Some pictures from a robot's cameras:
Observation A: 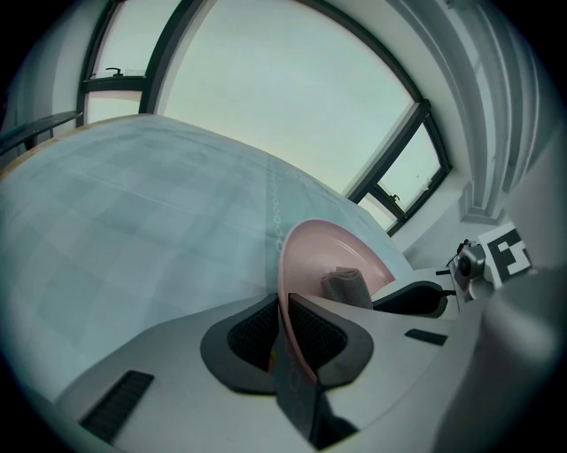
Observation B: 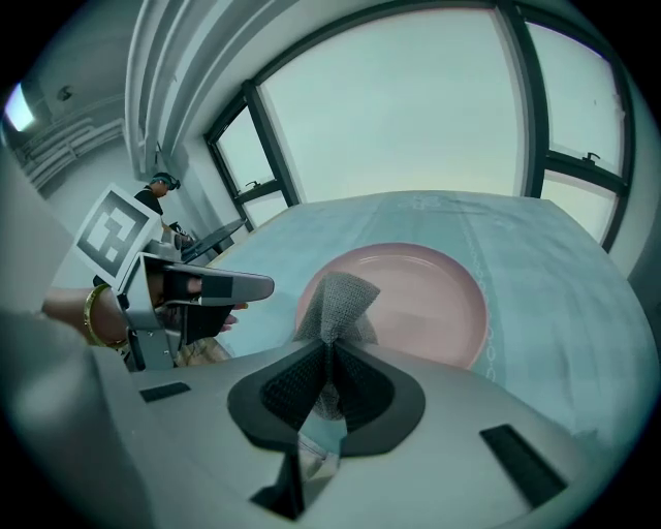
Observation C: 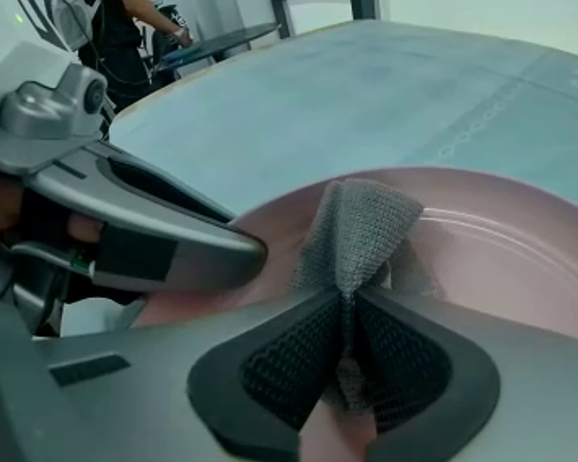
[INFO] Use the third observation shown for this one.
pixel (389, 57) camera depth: 30.9 centimetres.
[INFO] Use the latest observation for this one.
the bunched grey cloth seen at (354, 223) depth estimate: 11.1 centimetres.
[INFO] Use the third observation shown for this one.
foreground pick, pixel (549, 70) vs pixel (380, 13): Pixel (549, 70).
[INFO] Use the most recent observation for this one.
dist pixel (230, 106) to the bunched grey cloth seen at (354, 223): 31.2 centimetres.
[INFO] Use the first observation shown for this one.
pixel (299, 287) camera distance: 13.5 centimetres.
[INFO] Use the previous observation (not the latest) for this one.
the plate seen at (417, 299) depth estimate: 20.8 centimetres.
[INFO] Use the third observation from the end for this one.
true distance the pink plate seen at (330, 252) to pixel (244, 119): 87.4 centimetres.
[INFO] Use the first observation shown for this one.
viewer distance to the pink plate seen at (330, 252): 19.4 centimetres.
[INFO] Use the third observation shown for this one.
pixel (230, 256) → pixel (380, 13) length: 125.3 centimetres.
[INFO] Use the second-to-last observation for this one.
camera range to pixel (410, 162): 72.0 centimetres.
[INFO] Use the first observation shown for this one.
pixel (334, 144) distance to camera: 78.0 centimetres.
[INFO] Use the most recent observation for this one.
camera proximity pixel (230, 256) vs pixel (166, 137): Pixel (230, 256).
